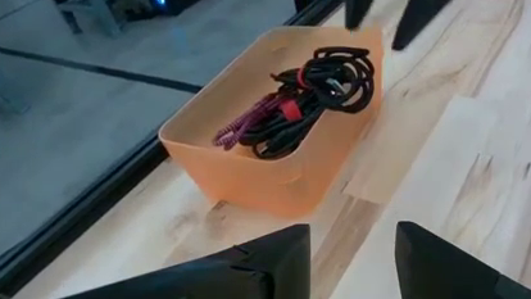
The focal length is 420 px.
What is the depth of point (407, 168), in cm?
33.5
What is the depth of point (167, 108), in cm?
231.4
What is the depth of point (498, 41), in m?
0.45
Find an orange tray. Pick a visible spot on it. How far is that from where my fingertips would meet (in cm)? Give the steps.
Where the fingertips would meet: at (351, 242), depth ≈ 11.0 cm
Orange tray: at (278, 186), depth ≈ 29.7 cm
Ahead = object depth - fingertip depth = 29.7 - 11.0 = 18.7 cm
Right of the fingertips ≈ -3.5 cm
Down from the fingertips ≈ -0.7 cm
Total distance = √(ahead² + right² + down²) = √(18.7² + (-3.5)² + (-0.7)²) = 19.0 cm
